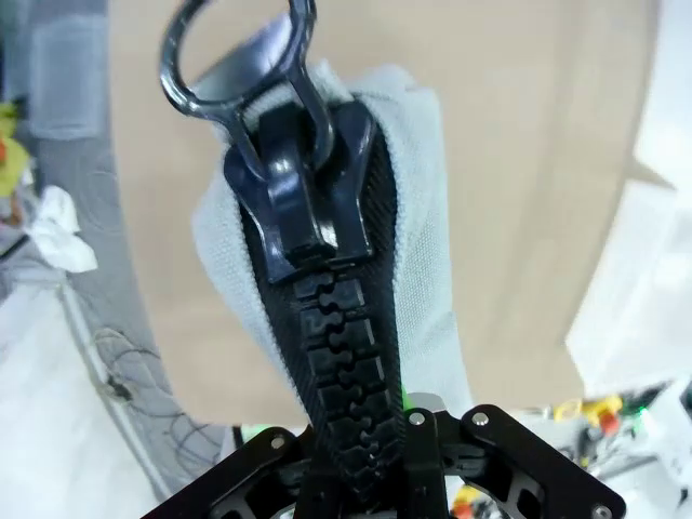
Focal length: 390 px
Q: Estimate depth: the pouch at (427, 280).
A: 12.7 cm
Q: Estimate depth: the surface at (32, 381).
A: 107.7 cm
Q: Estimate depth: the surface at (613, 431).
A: 58.7 cm
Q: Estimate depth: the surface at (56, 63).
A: 87.8 cm
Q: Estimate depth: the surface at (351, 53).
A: 23.0 cm
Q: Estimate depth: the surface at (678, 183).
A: 28.8 cm
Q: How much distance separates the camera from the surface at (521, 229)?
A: 30.8 cm
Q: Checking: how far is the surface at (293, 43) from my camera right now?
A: 8.1 cm
